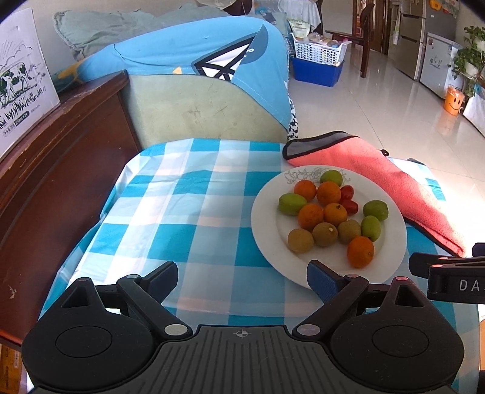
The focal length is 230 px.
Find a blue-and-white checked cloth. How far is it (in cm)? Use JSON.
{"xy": [179, 203], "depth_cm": 32.6}
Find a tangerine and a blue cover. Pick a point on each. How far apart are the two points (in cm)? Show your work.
Tangerine: at (310, 215), depth ~ 25.0 cm
Blue cover: at (243, 51), depth ~ 29.6 cm
Offset across the image ~ 26.9 cm
Depth offset = 29.6 - 25.0 = 4.6 cm
Distance = sqrt(offset across the image**2 + depth offset**2) = sqrt(26.9**2 + 4.6**2) = 27.3 cm
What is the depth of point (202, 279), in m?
0.241
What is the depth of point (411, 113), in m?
1.230
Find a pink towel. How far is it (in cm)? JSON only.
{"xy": [341, 149], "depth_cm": 34.5}
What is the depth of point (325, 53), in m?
1.267
